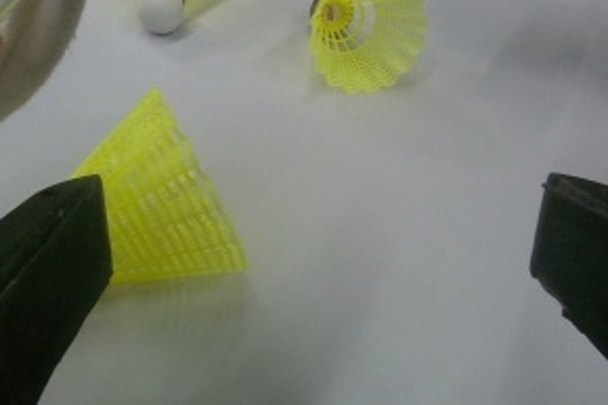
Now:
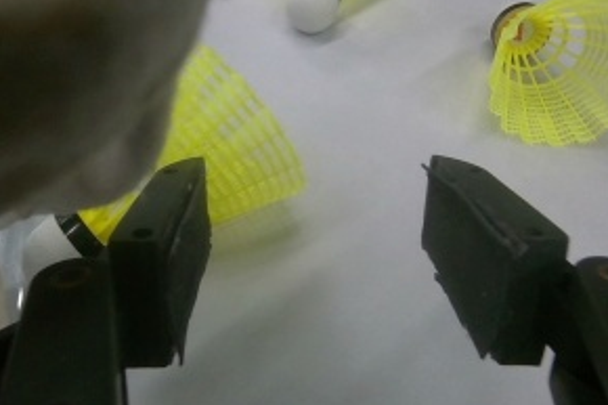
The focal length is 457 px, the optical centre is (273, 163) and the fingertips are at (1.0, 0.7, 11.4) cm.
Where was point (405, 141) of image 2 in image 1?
[258, 105]
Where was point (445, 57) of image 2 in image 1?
[279, 40]
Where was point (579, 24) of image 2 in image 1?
[368, 0]
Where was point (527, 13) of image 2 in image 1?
out of view
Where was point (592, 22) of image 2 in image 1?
out of view
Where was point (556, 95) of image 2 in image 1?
[365, 56]
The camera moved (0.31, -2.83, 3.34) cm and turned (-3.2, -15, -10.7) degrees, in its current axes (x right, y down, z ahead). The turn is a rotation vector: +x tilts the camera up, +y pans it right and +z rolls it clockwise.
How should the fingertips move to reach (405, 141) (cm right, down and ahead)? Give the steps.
In image 1: (258, 105)
Lens distortion: small
Corrected for the turn = (258, 105) rotated by (3.2, 15, 10.7) degrees = (393, 86)
Shift in y = 86 - 141 = -55 px
Pixels from centre = 86 - 163 = -77 px
Depth = (focal length * move down - pixels from centre * move ahead) / shift = (457 * (-2.83) - (-77) * 3.34) / (-55) = (-1293.31 - (-257.18)) / (-55) = -1036.13 / (-55) = 18.8 cm
Right of the camera = (x - centre x) * depth / focal length = (405 - 273) * 18.8 / 457 = 5.4 cm
Down from the camera = (y - centre y) * depth / focal length = (141 - 163) * 18.8 / 457 = -0.9 cm
From the fingertips = (right, down, depth) - fingertips = (5.4, -0.9, 18.8) - (1.0, 0.7, 11.4) = (4.4, -1.6, 7.4) cm
Between the fingers? no
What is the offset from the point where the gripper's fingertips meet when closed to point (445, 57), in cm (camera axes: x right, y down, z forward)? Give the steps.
In image 1: (279, 40)
Lens distortion: small
Corrected for the turn = (279, 40) rotated by (3.2, 15, 10.7) degrees = (430, 21)
Shift in y = 21 - 57 = -36 px
Pixels from centre = 21 - 163 = -142 px
Depth = (focal length * move down - pixels from centre * move ahead) / shift = (457 * (-2.83) - (-142) * 3.34) / (-36) = (-1293.31 - (-474.28)) / (-36) = -819.03 / (-36) = 22.8 cm
Right of the camera = (x - centre x) * depth / focal length = (445 - 273) * 22.8 / 457 = 8.6 cm
Down from the camera = (y - centre y) * depth / focal length = (57 - 163) * 22.8 / 457 = -5.3 cm
From the fingertips = (right, down, depth) - fingertips = (8.6, -5.3, 22.8) - (1.0, 0.7, 11.4) = (7.6, -6.0, 11.4) cm
Between the fingers? no
